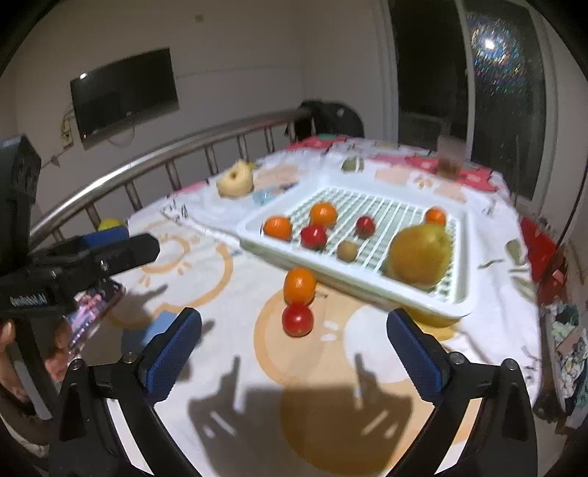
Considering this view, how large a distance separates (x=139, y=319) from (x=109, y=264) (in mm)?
194

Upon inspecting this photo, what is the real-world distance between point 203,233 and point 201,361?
241 millimetres

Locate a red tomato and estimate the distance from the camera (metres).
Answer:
(298, 319), 0.199 metres

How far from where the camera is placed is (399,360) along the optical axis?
17.0cm

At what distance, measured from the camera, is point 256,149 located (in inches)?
78.60

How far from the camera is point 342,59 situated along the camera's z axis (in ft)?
5.252

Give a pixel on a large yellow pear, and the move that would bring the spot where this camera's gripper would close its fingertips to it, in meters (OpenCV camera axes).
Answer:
(421,259), offset (0.117, -0.023, 0.054)

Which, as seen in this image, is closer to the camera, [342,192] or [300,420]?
[300,420]

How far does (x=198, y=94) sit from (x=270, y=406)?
193.4 centimetres

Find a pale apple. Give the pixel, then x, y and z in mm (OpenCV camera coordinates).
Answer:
(235, 182), at (-119, -133, 456)

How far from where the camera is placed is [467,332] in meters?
0.156

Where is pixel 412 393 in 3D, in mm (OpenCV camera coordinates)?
(103, 127, 142)

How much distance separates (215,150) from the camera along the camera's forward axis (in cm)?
170.4

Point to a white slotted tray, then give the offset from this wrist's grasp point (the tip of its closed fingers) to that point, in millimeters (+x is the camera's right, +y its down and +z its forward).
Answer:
(257, 239), offset (-44, -44, 153)

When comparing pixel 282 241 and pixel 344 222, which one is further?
pixel 344 222

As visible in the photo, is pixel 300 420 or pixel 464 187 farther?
pixel 464 187

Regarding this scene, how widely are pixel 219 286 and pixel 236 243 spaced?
0.087 meters

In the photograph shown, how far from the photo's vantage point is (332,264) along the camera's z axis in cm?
22.7

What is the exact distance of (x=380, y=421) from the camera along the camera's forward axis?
12.9 cm

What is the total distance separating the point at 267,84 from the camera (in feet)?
5.766

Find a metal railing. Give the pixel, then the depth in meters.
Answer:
(165, 161), 0.569 meters

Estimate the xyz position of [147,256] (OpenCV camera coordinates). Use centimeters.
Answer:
(-8.6, 0.7, 11.4)
